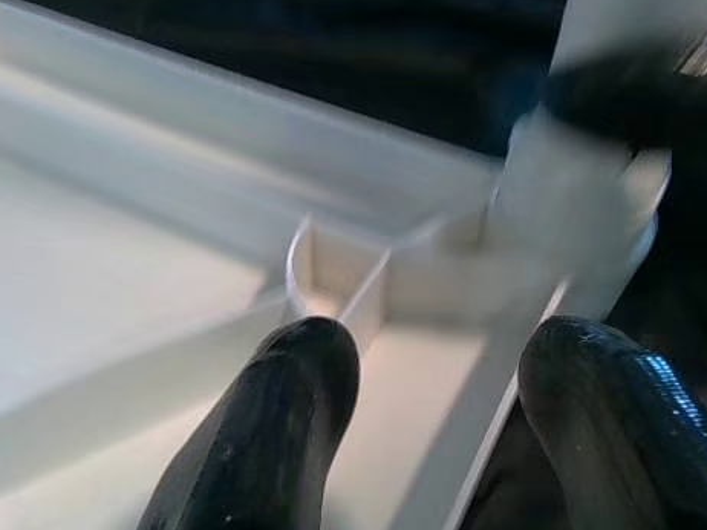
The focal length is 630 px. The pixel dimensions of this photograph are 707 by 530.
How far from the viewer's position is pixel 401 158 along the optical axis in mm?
223

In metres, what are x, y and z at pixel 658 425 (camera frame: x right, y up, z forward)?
(0.033, -0.017, 0.064)

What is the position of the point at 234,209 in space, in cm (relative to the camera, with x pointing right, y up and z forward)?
(-4.2, 2.0, 22.4)

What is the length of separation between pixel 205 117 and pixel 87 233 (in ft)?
0.214

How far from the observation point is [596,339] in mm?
82

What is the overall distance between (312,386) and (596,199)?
14.1 centimetres

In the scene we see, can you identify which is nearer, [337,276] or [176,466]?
[176,466]

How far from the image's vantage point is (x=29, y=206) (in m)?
0.244

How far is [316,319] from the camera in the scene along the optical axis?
0.302 ft

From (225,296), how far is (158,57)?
109mm

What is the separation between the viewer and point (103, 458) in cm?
16.8

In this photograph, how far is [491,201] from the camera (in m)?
0.211

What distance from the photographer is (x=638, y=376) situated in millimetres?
71

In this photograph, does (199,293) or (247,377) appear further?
(199,293)

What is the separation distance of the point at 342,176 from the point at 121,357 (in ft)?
0.351

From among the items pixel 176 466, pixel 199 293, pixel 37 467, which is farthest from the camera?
pixel 199 293

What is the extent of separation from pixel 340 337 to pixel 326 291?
0.126m

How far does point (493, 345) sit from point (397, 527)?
7.1cm

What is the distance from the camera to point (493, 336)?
20.2cm

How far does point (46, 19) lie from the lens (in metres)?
0.274

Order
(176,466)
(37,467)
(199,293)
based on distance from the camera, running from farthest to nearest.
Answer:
(199,293) > (37,467) > (176,466)

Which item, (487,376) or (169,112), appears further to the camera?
(169,112)

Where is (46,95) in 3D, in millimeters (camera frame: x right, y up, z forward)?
(-134, 74, 279)
